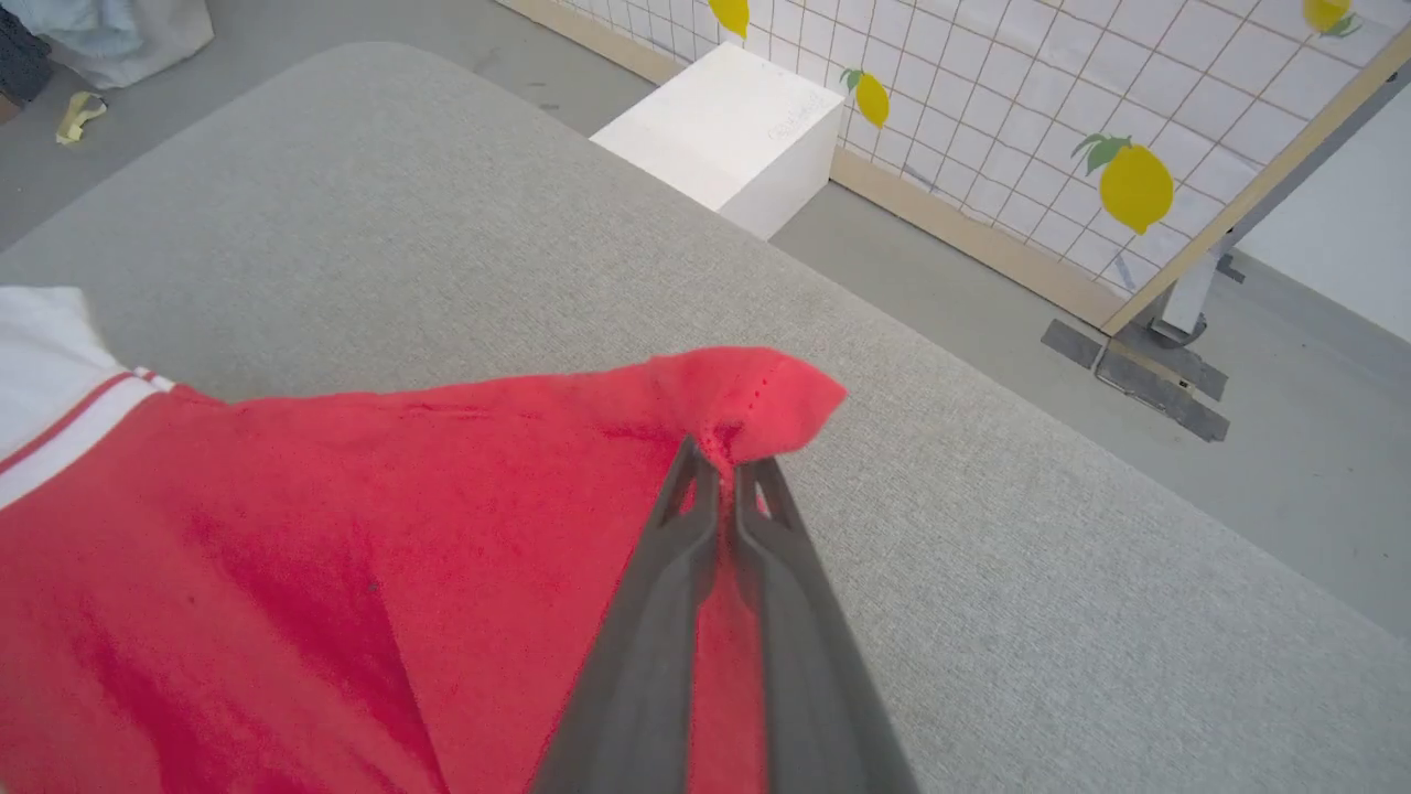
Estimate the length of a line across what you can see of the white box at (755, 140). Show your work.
Real size ≈ 29.2 cm
Endpoints: (661, 86), (827, 182)
Size in pixels = √((827 - 661)² + (182 - 86)²) = 192 px
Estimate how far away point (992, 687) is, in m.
0.24
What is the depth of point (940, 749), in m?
0.23
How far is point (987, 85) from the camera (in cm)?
63.4
